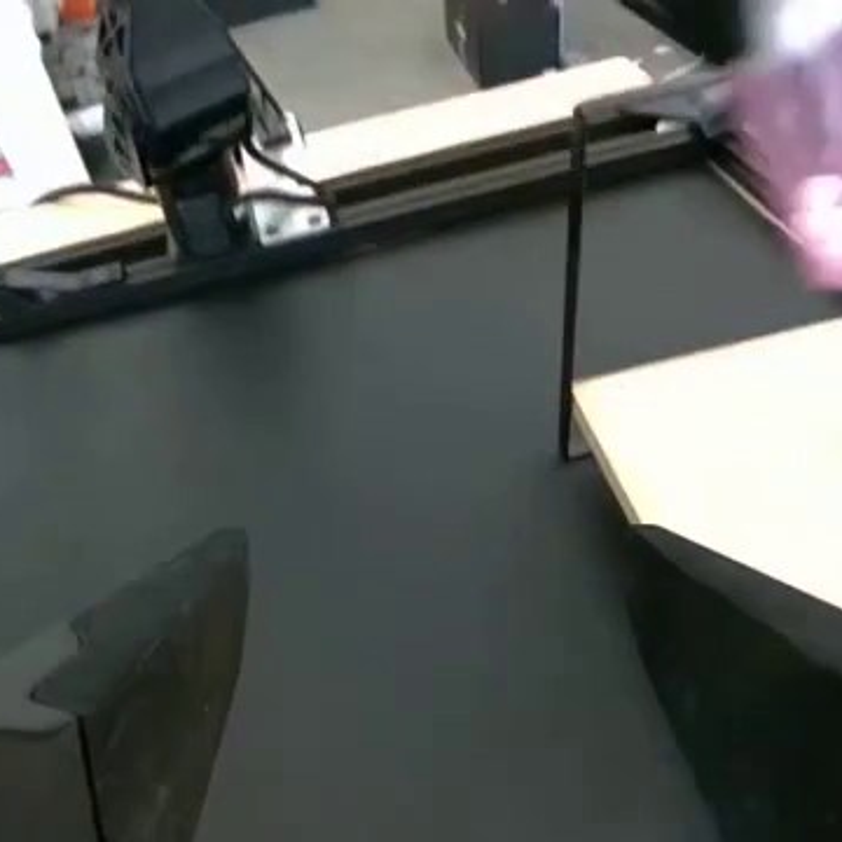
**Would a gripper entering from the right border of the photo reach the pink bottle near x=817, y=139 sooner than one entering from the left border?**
yes

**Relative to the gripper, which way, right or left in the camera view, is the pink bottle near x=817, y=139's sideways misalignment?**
right

